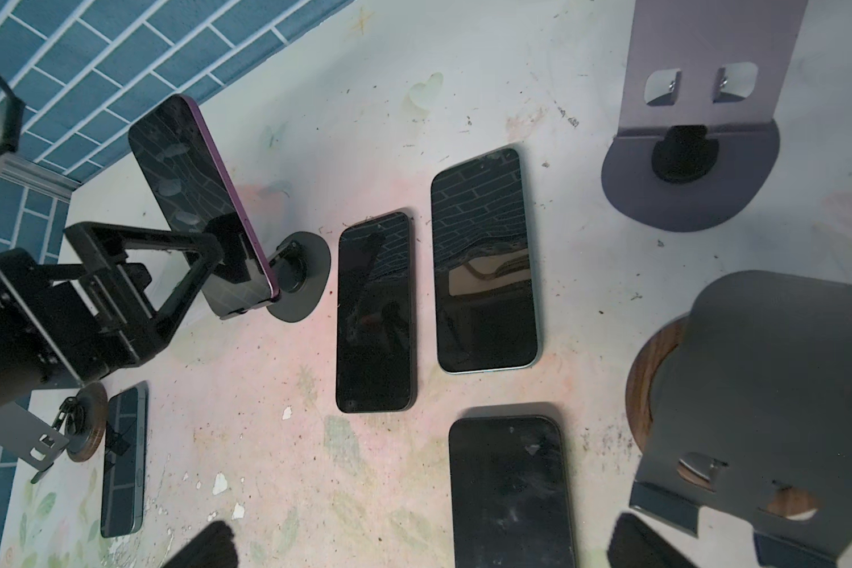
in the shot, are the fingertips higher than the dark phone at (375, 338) No.
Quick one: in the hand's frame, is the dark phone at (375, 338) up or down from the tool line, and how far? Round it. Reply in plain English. Go 0.06 meters down.
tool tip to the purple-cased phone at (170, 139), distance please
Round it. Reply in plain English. The gap is 0.31 meters.
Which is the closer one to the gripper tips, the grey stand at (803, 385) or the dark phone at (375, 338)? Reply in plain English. The grey stand is the nearer one.
